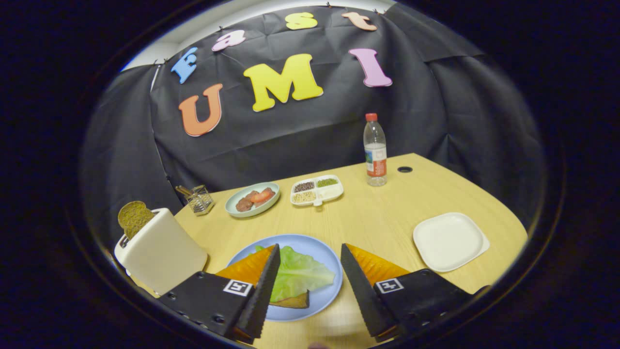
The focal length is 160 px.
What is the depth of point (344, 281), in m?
0.176
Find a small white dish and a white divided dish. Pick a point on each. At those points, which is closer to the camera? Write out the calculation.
Small white dish: pixel (259, 187), depth: about 58.8 cm
White divided dish: pixel (321, 194), depth: about 44.3 cm
Depths: 44.3 < 58.8
Answer: white divided dish
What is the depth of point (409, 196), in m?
0.346
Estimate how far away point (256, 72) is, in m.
0.584
